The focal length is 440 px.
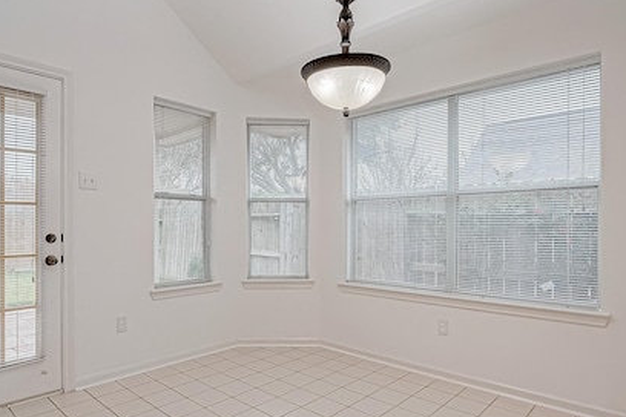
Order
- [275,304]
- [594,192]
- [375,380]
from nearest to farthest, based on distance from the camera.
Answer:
[594,192], [375,380], [275,304]

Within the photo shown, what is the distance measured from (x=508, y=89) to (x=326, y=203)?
1.88 meters

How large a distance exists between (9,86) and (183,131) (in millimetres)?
1413

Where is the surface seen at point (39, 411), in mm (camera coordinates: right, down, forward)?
(-1757, 1299, 2777)

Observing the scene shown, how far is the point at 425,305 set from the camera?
3.60m

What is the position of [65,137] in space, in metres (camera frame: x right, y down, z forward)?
(-1.77, -0.51, 3.04)

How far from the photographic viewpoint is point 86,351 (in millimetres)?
3195

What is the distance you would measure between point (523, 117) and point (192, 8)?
2.77 meters

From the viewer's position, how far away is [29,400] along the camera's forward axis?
290 centimetres

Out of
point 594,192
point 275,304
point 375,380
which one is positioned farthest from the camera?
point 275,304

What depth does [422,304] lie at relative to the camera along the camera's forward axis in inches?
142

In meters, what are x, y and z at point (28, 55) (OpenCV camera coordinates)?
(-1.92, -1.03, 2.85)

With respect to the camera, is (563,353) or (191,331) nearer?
(563,353)

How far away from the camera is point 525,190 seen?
3.15m

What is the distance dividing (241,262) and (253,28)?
2165 mm

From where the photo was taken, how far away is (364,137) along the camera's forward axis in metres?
4.14

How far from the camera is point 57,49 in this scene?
299cm

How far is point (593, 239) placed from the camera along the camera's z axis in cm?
291

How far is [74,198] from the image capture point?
122 inches

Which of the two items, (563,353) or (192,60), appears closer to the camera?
(563,353)

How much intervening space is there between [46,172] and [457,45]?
125 inches

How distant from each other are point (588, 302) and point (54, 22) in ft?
13.4

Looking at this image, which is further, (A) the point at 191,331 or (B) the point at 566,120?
(A) the point at 191,331
